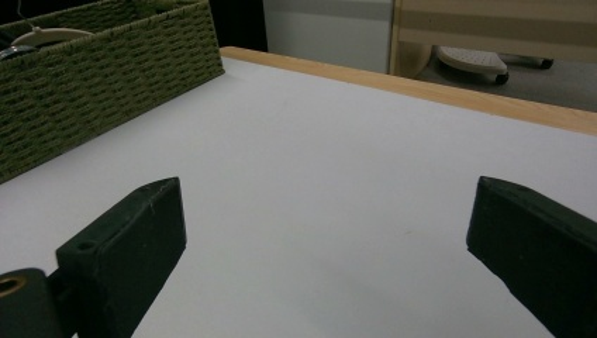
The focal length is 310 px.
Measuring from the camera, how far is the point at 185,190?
318mm

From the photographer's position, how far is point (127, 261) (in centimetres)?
6.5

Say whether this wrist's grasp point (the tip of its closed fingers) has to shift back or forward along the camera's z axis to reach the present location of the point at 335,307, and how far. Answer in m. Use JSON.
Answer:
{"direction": "forward", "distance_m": 0.096}

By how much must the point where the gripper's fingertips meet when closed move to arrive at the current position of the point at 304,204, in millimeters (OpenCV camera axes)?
(-3, 27, 173)

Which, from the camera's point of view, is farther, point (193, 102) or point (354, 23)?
point (354, 23)

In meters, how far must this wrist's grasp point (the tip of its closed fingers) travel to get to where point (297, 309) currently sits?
0.134

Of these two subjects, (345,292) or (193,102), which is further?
(193,102)

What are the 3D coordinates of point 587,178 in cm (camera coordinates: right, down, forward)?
(25.9, 0.8, 27.2)

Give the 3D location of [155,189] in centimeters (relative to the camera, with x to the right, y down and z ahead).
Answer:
(-3.8, 0.6, 8.1)

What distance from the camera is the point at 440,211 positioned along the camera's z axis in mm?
262

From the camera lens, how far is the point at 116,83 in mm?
419

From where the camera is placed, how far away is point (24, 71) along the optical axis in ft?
1.124

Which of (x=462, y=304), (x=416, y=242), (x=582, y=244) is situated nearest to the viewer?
(x=582, y=244)

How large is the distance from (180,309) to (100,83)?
0.335 metres

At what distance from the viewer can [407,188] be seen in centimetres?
28.7

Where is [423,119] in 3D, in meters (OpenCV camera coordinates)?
(0.153, -0.061, 0.374)

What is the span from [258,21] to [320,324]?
1534 millimetres

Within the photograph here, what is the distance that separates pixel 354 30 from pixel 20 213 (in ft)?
4.886

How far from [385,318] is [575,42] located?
1347 millimetres

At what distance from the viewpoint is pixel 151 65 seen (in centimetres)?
44.8

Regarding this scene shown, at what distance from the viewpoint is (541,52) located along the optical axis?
112.1cm

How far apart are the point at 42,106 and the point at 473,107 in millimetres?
548

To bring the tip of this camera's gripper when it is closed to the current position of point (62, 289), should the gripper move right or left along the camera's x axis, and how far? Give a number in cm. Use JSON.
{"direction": "left", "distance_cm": 5.4}

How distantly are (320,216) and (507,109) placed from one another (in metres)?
0.313

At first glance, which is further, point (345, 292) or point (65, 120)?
point (65, 120)

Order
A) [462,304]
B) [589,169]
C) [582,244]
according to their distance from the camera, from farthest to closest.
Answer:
[589,169]
[462,304]
[582,244]

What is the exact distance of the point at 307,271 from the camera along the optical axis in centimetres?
23.3
